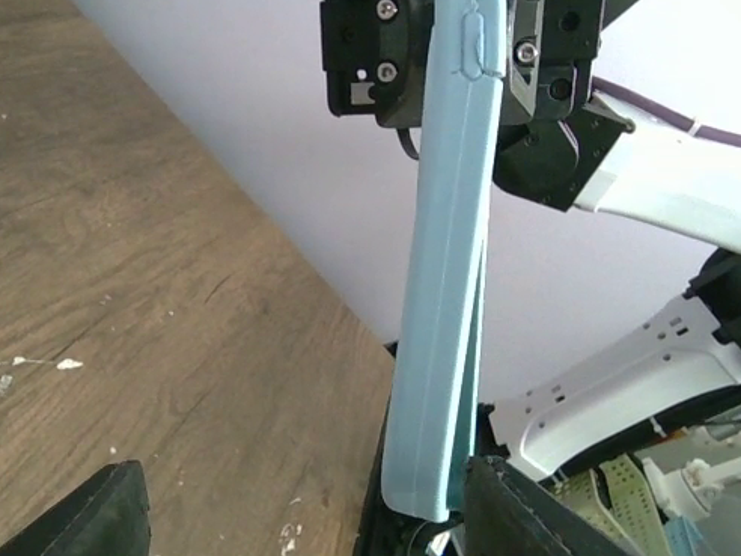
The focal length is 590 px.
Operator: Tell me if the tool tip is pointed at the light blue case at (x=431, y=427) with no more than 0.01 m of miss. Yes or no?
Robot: no
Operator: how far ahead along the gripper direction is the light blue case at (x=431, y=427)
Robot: about 11 mm
